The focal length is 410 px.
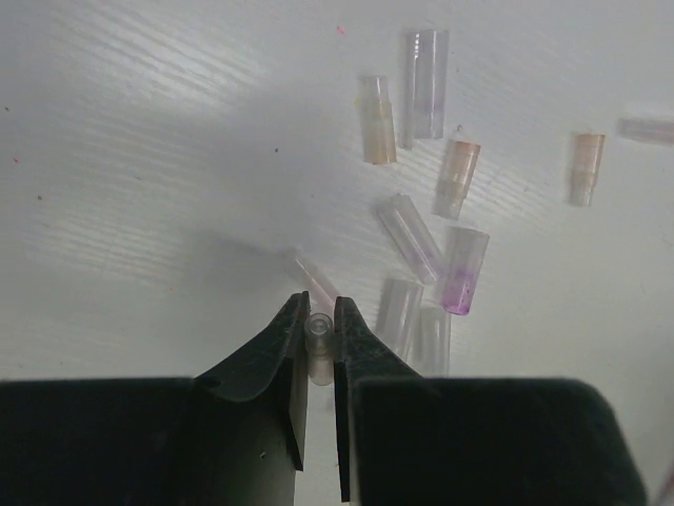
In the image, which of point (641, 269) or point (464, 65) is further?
point (641, 269)

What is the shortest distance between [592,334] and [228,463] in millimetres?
229

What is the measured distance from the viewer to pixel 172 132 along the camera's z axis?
0.489 ft

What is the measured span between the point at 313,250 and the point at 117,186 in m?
0.078

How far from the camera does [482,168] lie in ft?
0.587

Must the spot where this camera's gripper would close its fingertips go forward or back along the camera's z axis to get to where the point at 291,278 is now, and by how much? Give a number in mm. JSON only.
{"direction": "forward", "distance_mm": 26}

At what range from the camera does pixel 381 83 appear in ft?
0.522

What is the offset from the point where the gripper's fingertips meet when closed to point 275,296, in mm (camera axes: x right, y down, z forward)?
(-22, 0, 27)

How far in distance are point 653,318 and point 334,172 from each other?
0.200 metres

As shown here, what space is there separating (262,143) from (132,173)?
0.161 ft

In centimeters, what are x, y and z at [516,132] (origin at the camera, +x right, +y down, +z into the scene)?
(7.6, -5.5, 17.7)

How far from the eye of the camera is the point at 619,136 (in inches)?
7.42

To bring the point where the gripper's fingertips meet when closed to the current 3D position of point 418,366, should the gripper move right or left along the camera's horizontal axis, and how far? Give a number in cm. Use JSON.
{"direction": "right", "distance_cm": 4.5}

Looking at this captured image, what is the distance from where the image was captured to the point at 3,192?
0.144 metres

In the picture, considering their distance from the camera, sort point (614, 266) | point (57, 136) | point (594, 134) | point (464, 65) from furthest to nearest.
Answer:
point (614, 266) → point (594, 134) → point (464, 65) → point (57, 136)

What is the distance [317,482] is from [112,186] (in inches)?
6.74

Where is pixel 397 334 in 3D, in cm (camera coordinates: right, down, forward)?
(2.7, 3.6, 19.5)

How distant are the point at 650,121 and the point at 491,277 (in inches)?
4.03

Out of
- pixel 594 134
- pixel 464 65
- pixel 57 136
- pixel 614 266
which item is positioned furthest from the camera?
pixel 614 266

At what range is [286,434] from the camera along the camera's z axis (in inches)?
3.06

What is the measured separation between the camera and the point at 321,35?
15.0 cm

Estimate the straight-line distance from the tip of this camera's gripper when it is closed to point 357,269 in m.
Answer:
0.036

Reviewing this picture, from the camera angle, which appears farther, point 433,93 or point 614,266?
point 614,266

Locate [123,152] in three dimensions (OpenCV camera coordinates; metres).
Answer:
(-0.078, -0.038, 0.148)

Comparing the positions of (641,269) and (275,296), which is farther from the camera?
(641,269)

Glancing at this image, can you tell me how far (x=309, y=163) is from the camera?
163mm

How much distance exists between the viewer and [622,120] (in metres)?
0.186
